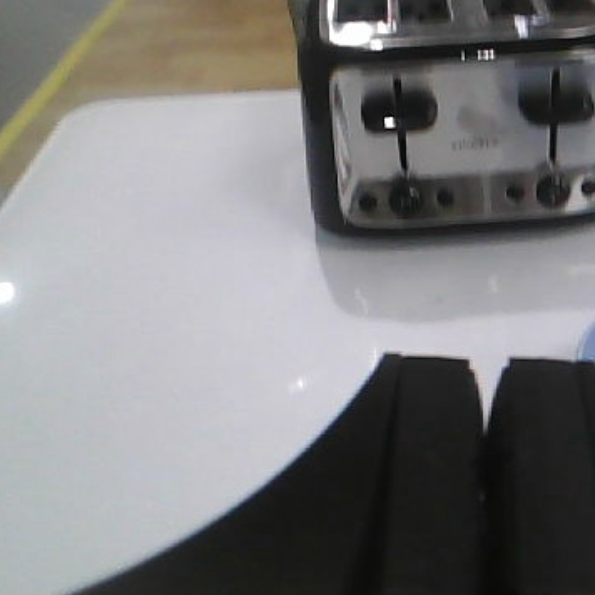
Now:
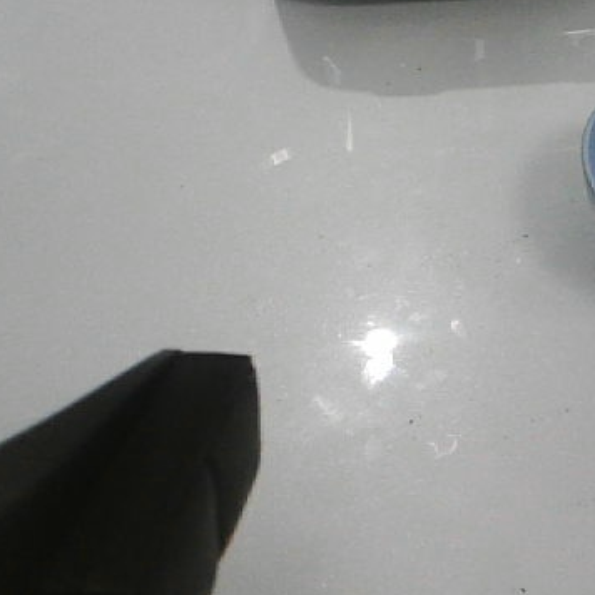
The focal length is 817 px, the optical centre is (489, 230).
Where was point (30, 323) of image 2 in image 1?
[92, 525]
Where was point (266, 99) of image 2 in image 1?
[307, 329]
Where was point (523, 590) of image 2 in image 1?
out of view
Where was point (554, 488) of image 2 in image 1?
out of view
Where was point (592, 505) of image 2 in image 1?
out of view
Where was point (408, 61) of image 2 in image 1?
[428, 295]
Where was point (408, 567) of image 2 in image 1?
out of view
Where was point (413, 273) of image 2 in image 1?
hidden
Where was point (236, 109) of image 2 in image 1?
[281, 338]
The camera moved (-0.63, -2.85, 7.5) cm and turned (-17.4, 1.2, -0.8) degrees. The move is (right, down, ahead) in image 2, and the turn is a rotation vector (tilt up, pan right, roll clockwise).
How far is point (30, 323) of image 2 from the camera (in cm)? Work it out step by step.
Match in image 1: (92, 525)
Lens distortion: small
Corrected for the turn = (92, 525) rotated by (17.4, -1.2, 0.8) degrees = (92, 261)
Shift in x = 92 − 30 = 62 px
Pixels from centre = 92 − 489 = -397 px
Depth = (focal length × move right − pixels from centre × move ahead) / shift = (817 × (-0.63) − (-397) × 7.5) / 62 = (-514.71 − (-2977.5)) / 62 = 2462.79 / 62 = 39.7 cm
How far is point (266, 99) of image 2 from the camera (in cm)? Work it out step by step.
Match in image 1: (307, 329)
Lens distortion: small
Corrected for the turn = (307, 329) rotated by (17.4, -1.2, 0.8) degrees = (287, 76)
Shift in y = 76 − 99 = -23 px
Pixels from centre = 76 − 230 = -154 px
Depth = (focal length × move down − pixels from centre × move ahead) / shift = (817 × (-2.85) − (-154) × 7.5) / (-23) = (-2328.45 − (-1155)) / (-23) = -1173.45 / (-23) = 51.0 cm
